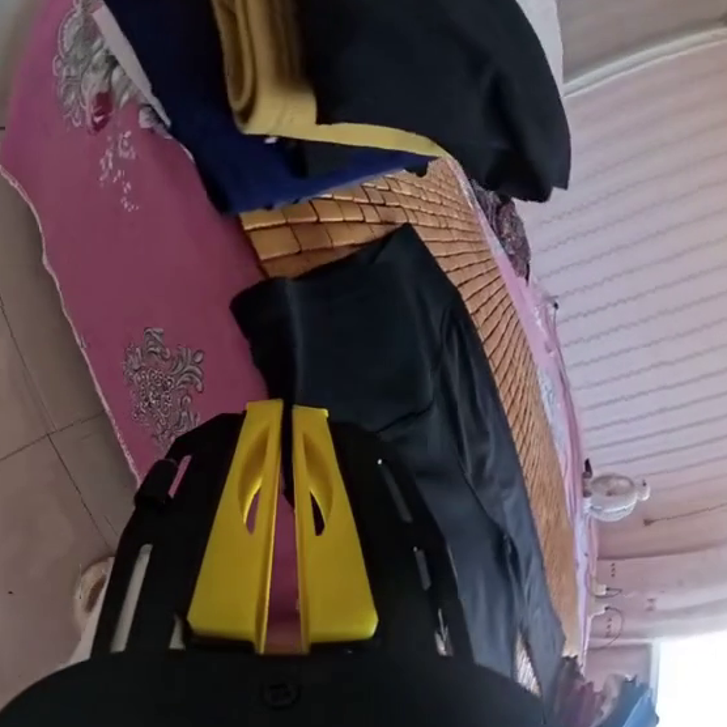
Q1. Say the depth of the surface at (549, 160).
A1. The camera is 242 millimetres from the surface at (549, 160).

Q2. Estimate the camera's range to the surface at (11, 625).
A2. The depth is 289 millimetres.

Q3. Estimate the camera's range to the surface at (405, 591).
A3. 64 millimetres.

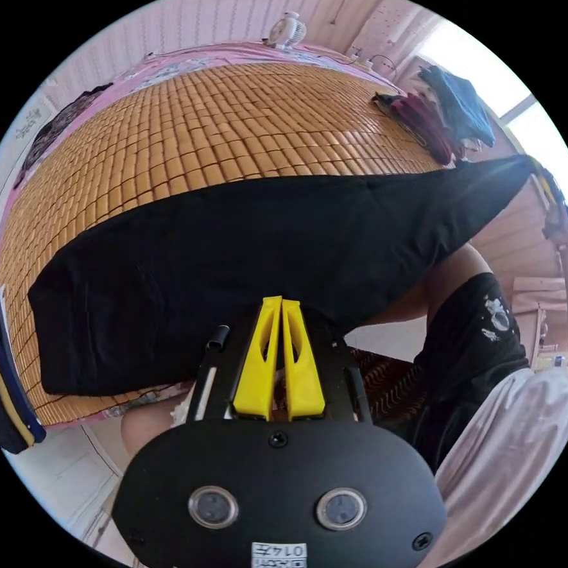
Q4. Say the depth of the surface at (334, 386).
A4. The camera is 64 millimetres from the surface at (334, 386).

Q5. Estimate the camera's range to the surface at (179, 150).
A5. The depth is 233 millimetres.

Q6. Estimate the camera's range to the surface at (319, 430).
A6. 44 millimetres.

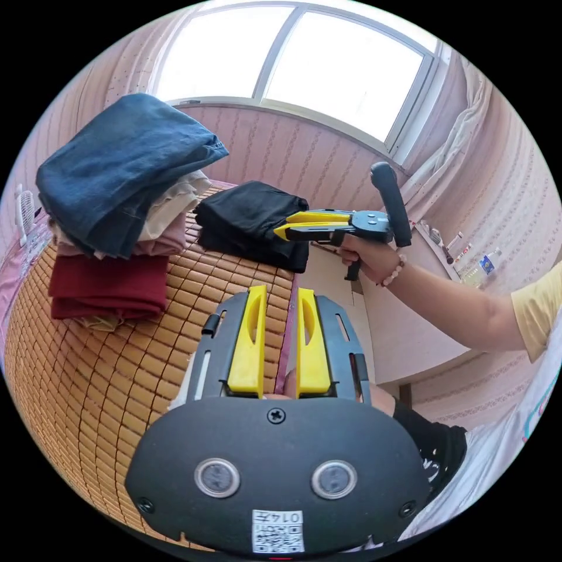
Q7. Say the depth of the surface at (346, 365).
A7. The camera is 68 millimetres from the surface at (346, 365).

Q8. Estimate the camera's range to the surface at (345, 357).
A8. The depth is 71 millimetres.

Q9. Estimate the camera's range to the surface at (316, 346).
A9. 77 millimetres.

